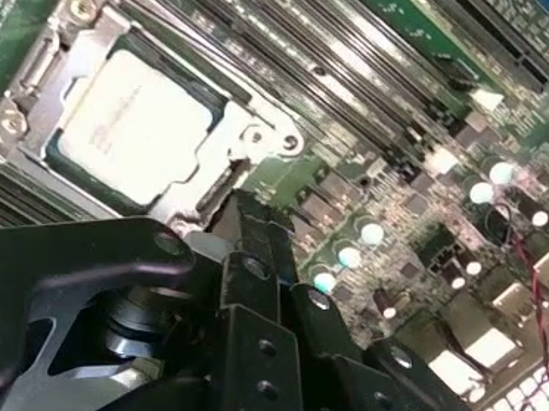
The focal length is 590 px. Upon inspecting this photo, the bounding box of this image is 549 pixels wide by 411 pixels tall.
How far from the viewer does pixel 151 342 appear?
106mm

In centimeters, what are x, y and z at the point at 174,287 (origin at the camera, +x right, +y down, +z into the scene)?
(-1.9, 1.6, 10.9)

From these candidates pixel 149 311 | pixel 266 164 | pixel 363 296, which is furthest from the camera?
pixel 363 296

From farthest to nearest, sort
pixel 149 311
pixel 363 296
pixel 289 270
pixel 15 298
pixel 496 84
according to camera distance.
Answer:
pixel 363 296 → pixel 496 84 → pixel 289 270 → pixel 149 311 → pixel 15 298

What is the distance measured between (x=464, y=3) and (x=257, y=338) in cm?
14.5

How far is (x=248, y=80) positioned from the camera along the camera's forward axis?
0.202 metres

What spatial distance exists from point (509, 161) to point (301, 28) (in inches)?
3.60

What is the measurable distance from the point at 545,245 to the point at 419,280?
0.047m

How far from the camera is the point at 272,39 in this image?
7.74 inches

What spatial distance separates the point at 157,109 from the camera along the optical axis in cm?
19.5

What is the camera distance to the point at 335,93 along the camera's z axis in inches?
8.13

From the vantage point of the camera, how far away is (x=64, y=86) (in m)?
0.189

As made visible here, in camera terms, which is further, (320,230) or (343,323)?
(320,230)

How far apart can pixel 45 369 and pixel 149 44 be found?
127 millimetres

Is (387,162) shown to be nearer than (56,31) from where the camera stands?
No

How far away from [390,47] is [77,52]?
10.1 cm

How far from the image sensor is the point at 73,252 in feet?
0.298

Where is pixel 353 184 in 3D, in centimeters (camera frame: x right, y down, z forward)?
(2.9, -0.7, 22.2)

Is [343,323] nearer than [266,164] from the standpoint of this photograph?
Yes

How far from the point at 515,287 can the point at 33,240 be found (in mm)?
193

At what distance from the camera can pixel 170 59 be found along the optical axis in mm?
193

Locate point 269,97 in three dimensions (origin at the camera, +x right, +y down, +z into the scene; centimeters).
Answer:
(-0.2, -3.6, 20.5)

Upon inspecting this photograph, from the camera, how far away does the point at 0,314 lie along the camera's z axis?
70mm
